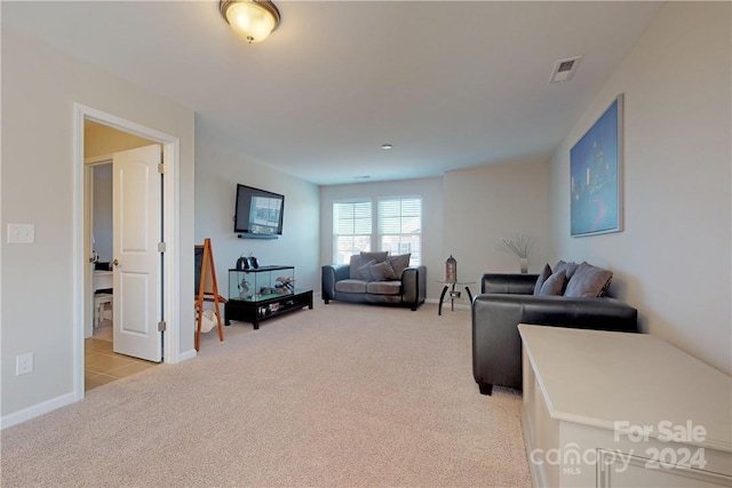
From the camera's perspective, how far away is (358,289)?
526cm

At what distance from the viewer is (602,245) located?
8.14 feet

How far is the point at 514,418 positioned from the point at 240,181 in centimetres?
430

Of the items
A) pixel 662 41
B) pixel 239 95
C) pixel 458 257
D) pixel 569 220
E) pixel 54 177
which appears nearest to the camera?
pixel 662 41

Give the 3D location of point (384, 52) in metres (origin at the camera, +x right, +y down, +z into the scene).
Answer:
(0.12, -1.27, 2.03)

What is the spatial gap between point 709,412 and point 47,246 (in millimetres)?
3281

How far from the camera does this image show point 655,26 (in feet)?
5.65

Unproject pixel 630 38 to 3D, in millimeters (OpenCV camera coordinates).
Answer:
(1631, -1268, 1893)

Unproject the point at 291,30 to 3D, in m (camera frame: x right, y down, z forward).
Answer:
(-0.45, -1.27, 1.83)

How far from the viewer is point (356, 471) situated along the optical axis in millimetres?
1432

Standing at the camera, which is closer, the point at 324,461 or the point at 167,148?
the point at 324,461

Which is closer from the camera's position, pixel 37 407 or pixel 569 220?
pixel 37 407

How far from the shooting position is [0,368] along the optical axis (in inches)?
70.6

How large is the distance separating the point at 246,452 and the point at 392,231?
4.91 m

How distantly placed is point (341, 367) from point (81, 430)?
1.69 meters

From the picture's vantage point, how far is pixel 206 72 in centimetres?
228

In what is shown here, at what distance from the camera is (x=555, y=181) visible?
4.29 m

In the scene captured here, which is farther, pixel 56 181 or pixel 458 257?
pixel 458 257

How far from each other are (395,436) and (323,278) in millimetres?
4012

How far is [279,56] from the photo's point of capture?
2.08 m

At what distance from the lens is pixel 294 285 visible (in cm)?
556

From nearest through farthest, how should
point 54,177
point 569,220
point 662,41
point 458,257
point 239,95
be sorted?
point 662,41
point 54,177
point 239,95
point 569,220
point 458,257

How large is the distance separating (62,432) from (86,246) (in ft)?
7.72
